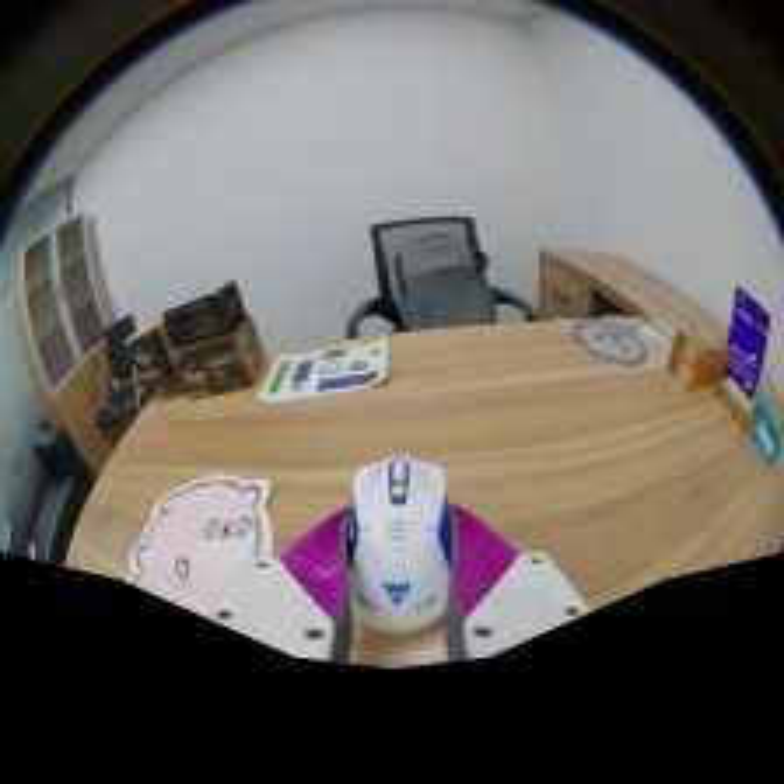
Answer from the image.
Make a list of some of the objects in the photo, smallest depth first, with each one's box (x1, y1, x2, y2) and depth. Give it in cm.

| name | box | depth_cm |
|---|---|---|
| pink pig mouse pad | [130, 476, 273, 616] | 23.5 |
| brown cardboard box | [126, 318, 178, 399] | 42.0 |
| white sticker sheet | [556, 315, 672, 368] | 43.9 |
| brown cardboard box | [168, 315, 266, 399] | 43.9 |
| white sticker sheet | [259, 340, 388, 402] | 47.5 |
| black office chair | [346, 217, 536, 340] | 101.2 |

